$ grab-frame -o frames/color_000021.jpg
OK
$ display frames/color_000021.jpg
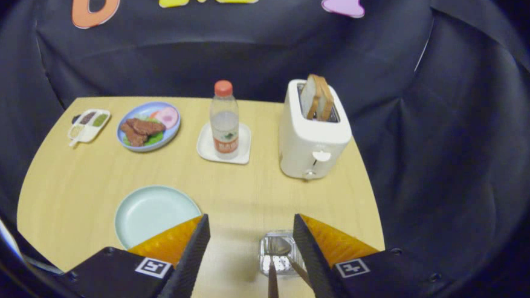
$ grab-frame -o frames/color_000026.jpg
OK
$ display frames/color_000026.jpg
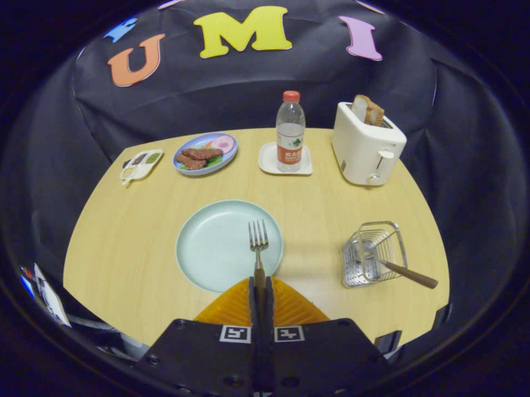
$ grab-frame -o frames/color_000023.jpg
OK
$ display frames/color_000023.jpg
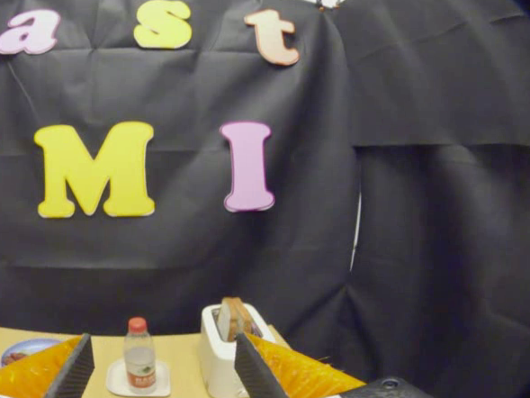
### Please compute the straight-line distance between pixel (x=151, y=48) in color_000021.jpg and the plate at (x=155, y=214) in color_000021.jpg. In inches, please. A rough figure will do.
about 25 inches

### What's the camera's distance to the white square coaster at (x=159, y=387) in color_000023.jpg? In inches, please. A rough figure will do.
about 18 inches

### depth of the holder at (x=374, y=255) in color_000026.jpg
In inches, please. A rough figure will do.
about 11 inches

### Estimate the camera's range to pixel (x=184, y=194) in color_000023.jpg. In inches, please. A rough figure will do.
about 32 inches

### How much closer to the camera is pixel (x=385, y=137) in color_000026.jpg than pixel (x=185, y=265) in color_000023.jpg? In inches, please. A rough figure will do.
22 inches

